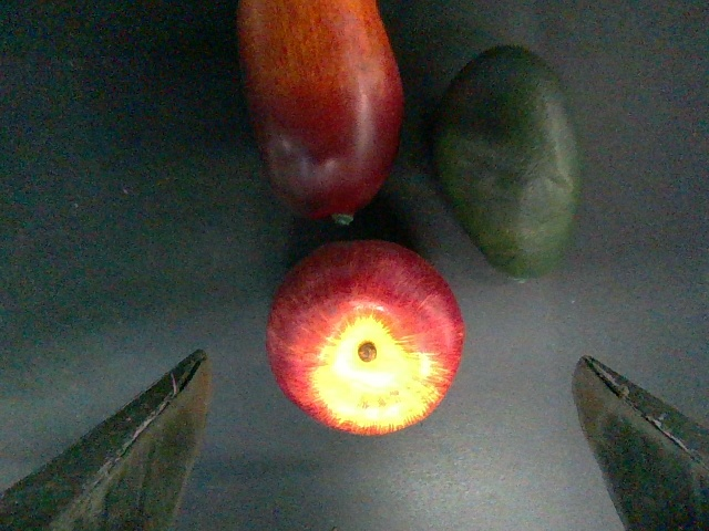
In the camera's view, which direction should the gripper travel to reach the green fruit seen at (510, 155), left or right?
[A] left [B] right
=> B
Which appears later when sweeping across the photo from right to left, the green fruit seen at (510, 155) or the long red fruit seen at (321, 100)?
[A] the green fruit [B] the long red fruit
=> B
